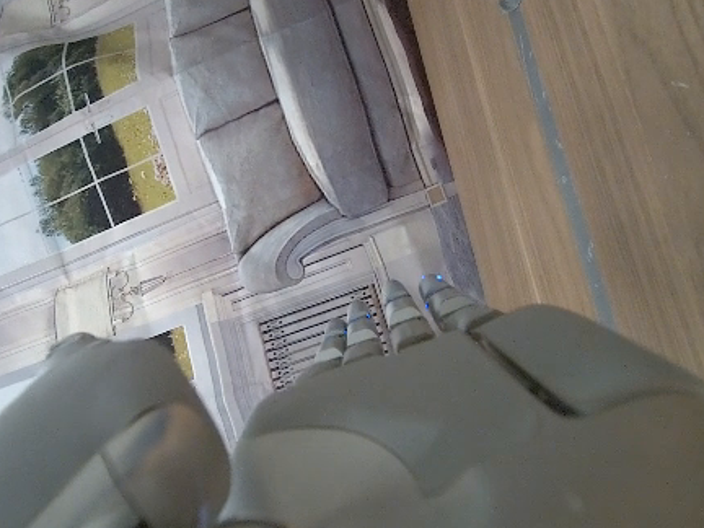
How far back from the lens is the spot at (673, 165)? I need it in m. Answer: 0.205 metres.
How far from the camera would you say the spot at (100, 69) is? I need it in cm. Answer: 55.7 centimetres.
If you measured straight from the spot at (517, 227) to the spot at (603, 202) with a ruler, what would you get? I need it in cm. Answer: 12.9 centimetres.
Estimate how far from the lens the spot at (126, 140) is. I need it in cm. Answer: 55.2 centimetres.
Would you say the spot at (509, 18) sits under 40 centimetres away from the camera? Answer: Yes.
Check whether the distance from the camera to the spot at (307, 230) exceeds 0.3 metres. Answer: Yes.
